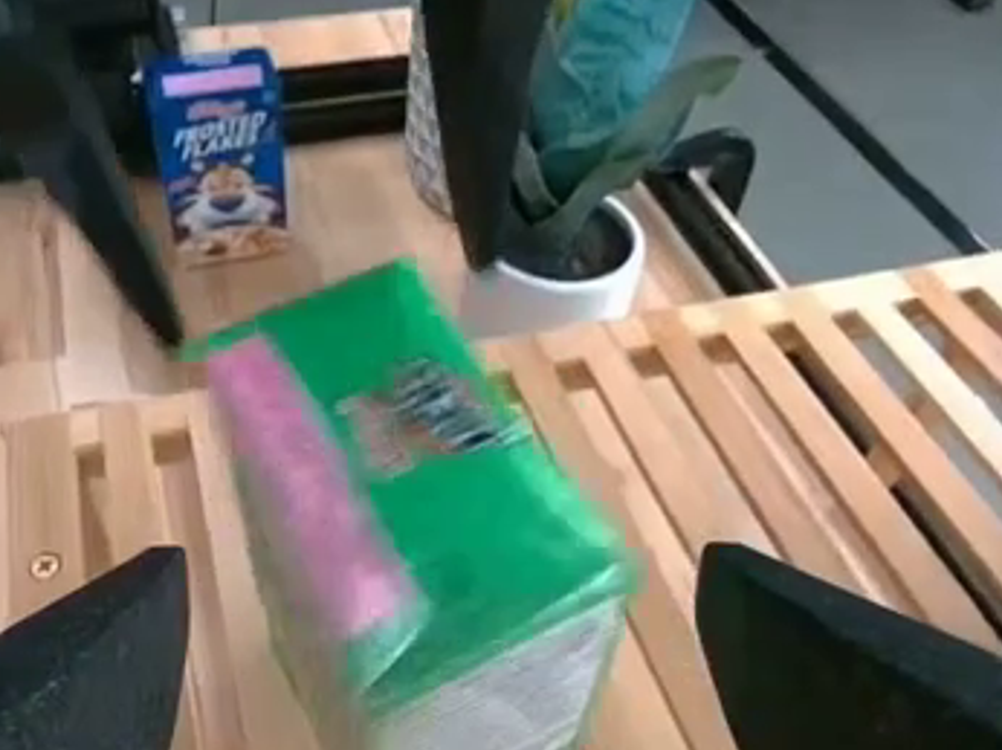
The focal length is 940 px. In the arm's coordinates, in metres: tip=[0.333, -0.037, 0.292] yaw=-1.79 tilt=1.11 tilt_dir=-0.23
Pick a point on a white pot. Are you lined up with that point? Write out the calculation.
White pot: pixel (511, 305)
Spot straight below the gripper: (440, 672)
Offset right in the image ≈ 0.073 m
Offset up in the image ≈ 0.336 m
Image right, in the arm's axes = (cos(yaw), sin(yaw)) = (cos(-1.79), sin(-1.79)) = (-0.217, -0.976)
Image up, in the arm's axes = (-sin(yaw), cos(yaw)) = (0.976, -0.217)
Move = offset right * image right + offset up * image up = 0.073 * (-0.217, -0.976) + 0.336 * (0.976, -0.217) = (0.312, -0.144) m
Goal = tip + move = (0.333, -0.037) + (0.312, -0.144) = (0.645, -0.181) m
Length of the move = sqrt(0.312^2 + (-0.144)^2) = 0.344 m
Lined up (within 0.02 m)? 0.344 >= 0.02, so no
